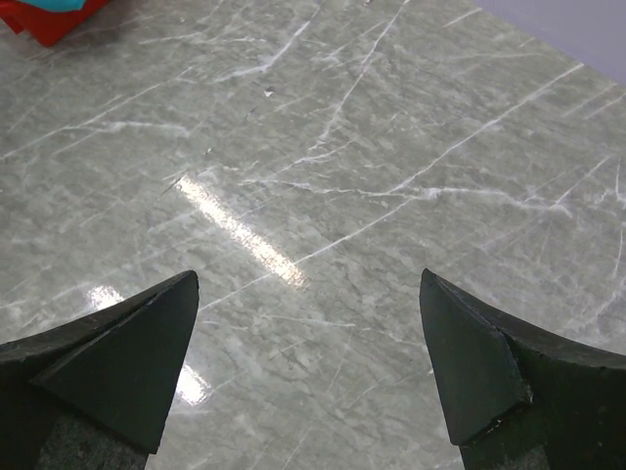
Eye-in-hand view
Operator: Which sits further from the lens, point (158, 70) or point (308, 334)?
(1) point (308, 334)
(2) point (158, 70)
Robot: 2
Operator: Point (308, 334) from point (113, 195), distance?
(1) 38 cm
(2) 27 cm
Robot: 2
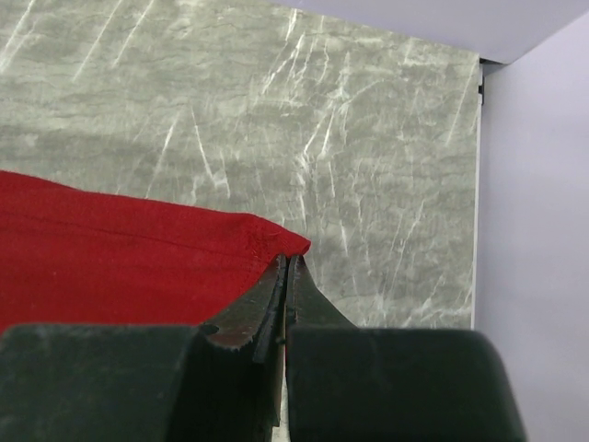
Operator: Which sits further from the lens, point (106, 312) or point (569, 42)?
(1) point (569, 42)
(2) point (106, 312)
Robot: 1
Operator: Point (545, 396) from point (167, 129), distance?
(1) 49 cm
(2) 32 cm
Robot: 2
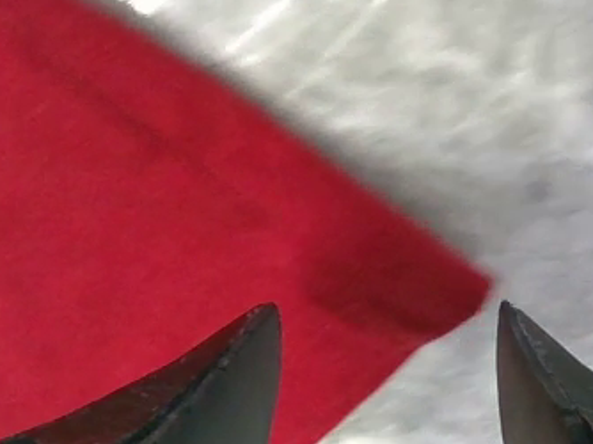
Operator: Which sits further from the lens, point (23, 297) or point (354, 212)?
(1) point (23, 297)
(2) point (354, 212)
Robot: 1
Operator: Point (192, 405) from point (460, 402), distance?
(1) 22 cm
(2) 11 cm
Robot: 2
